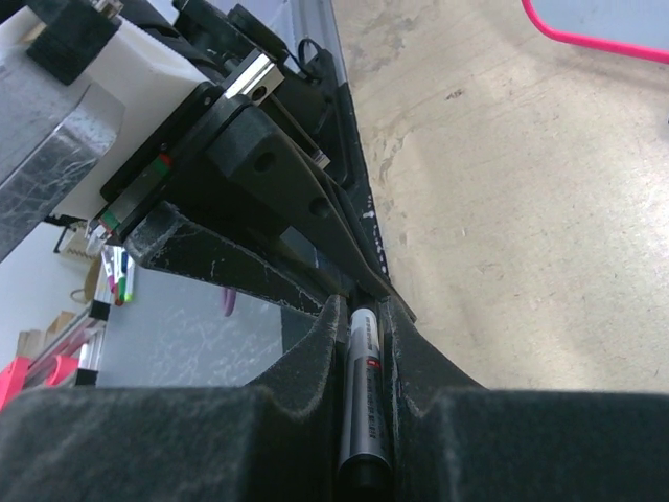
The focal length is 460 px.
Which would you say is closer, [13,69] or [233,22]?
[13,69]

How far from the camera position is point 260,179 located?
0.147m

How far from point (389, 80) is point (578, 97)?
18.5cm

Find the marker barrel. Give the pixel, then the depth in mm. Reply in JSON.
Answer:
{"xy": [362, 397], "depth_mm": 94}

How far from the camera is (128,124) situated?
5.25 inches

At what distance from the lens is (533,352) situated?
8.80 inches

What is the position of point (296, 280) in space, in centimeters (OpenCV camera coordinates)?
(-1.5, 1.2, 18.1)

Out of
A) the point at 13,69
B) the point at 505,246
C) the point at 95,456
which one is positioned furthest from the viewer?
the point at 505,246

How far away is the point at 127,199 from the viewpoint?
5.77 inches

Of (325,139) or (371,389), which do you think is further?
(325,139)

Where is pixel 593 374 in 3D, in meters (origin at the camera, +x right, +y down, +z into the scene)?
(0.120, 0.057, 0.199)

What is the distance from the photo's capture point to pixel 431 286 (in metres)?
0.287

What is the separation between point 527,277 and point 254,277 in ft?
0.495

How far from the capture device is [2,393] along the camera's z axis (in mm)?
816

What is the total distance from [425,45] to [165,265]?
319 millimetres

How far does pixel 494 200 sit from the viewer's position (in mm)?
274

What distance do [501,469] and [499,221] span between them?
0.248 meters

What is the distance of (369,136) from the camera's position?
39.4 centimetres
